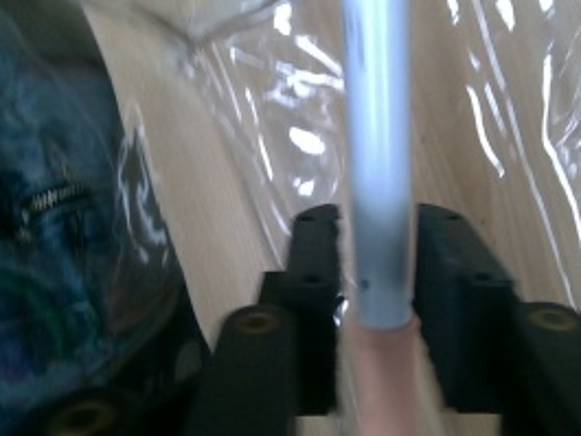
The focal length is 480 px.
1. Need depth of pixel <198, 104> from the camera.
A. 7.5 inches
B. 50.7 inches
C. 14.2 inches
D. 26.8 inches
A.
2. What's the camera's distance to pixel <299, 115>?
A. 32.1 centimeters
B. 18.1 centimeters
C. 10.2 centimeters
B.
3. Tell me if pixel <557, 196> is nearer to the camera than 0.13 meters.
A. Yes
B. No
B.
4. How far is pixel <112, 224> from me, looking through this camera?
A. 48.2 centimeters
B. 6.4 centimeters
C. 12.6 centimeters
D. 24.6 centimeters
D.
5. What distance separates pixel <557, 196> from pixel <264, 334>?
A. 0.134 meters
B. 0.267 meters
A.
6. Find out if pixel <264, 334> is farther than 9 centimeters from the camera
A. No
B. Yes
A.
